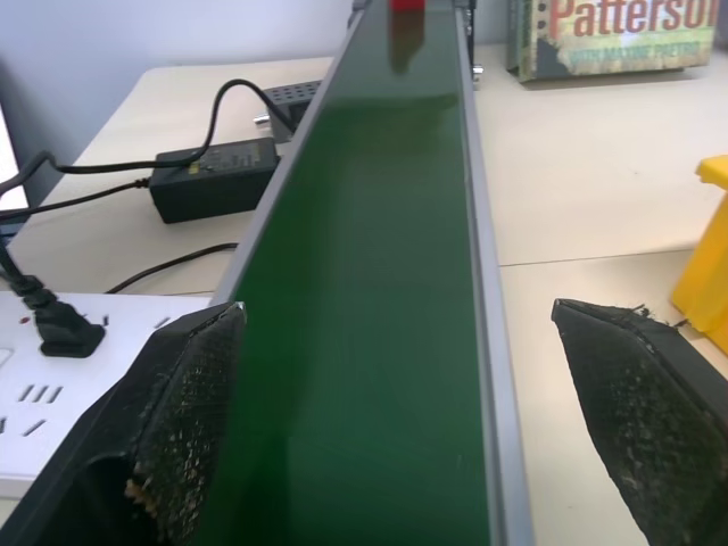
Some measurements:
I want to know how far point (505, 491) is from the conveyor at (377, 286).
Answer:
77 mm.
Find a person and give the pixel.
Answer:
No person in this image.
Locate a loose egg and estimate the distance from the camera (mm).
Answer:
Not in frame.
